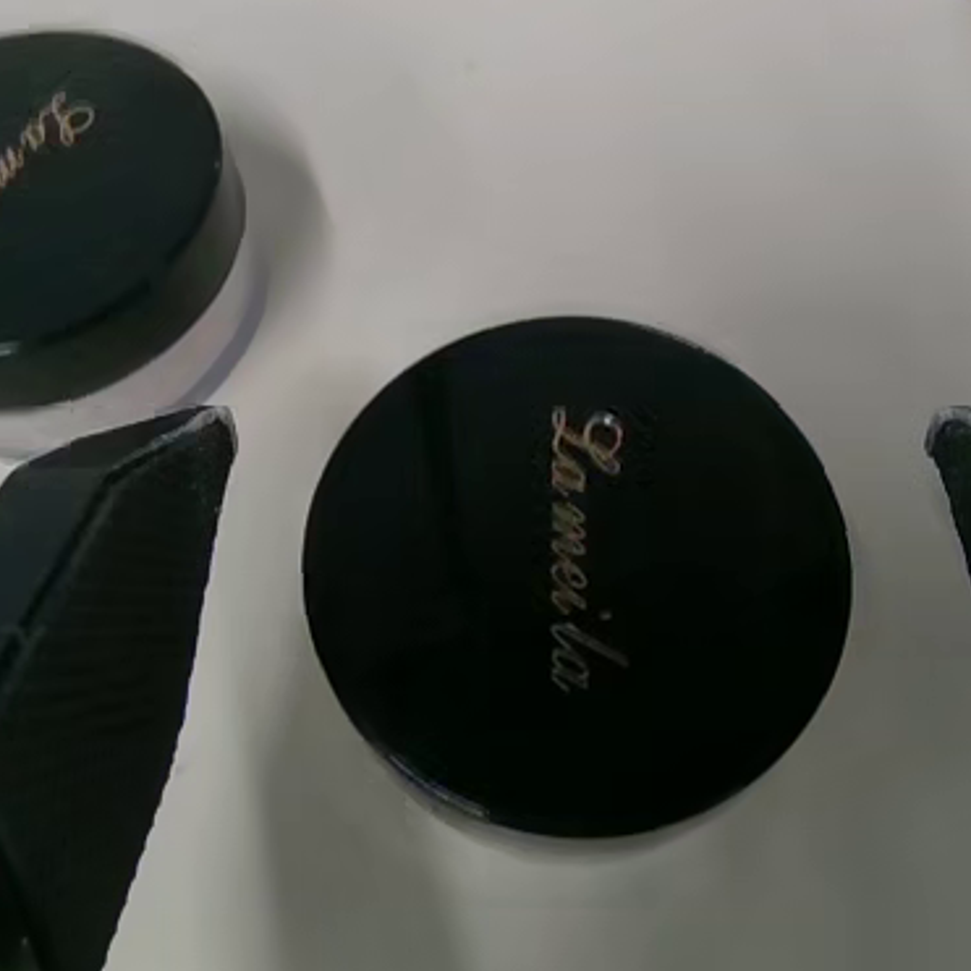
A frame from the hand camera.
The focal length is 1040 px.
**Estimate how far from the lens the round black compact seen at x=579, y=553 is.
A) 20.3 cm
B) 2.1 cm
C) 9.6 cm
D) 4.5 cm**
C

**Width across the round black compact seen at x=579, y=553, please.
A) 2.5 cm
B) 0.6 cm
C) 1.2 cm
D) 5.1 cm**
D

